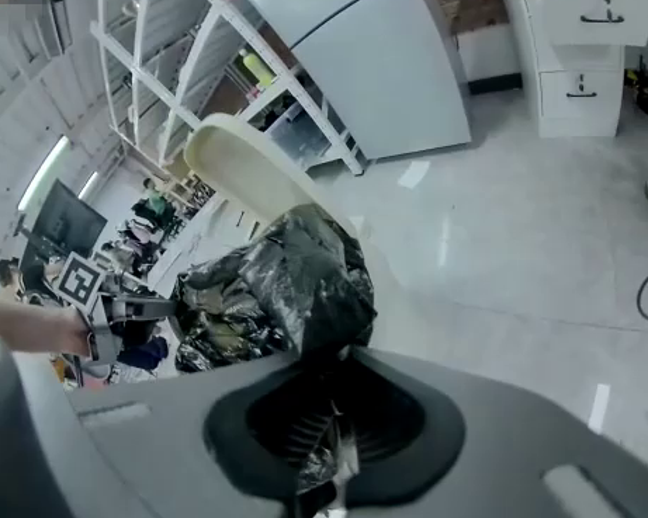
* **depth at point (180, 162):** 7.2 feet
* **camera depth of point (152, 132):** 7.5 feet
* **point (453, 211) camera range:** 2.1 feet
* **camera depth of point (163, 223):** 13.0 feet
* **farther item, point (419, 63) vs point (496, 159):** Point (496, 159)
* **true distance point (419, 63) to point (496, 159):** 1.5 feet
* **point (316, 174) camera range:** 4.7 feet
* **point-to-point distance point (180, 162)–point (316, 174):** 6.4 feet
